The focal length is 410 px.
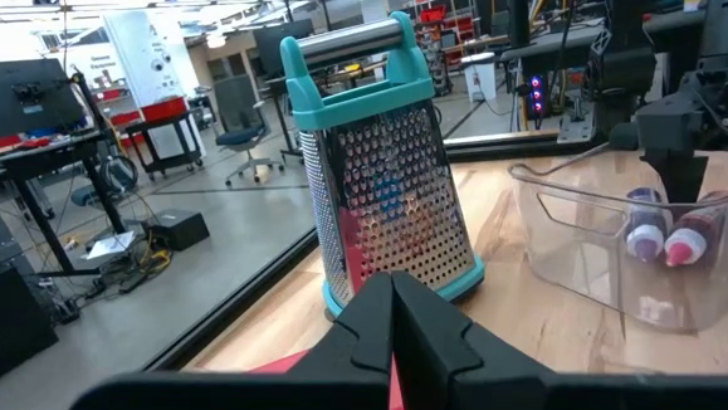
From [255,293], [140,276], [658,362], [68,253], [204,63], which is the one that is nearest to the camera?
[658,362]

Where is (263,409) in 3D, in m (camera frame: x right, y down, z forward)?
(-0.009, 0.018, 0.035)

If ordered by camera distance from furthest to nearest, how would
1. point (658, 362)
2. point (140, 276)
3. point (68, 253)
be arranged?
point (68, 253)
point (140, 276)
point (658, 362)

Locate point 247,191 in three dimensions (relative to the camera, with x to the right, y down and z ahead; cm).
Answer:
(-115.1, -12.9, 398.1)

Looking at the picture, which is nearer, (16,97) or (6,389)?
(6,389)

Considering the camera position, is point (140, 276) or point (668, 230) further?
point (140, 276)

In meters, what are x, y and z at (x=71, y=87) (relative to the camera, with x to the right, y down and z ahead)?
(-1.890, -0.759, 2.572)

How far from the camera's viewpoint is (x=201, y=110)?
5.147 metres

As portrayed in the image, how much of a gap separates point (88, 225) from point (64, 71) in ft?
5.204

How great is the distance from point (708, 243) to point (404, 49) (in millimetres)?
258

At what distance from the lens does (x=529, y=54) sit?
1008 mm

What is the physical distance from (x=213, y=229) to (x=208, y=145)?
2.812m

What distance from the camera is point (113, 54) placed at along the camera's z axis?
15.469 ft

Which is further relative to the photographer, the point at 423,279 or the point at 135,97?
the point at 135,97

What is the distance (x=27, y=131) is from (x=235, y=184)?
2.148 m

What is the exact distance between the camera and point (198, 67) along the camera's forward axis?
508.2 centimetres

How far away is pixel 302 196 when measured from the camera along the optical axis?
3.442 m

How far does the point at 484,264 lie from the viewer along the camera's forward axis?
1.385 ft

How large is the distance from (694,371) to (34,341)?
277.3cm

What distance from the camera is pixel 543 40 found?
1.016 metres

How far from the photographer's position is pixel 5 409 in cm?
169.4

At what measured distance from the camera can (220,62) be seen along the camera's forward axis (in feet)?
16.900

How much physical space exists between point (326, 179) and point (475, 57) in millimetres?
4899
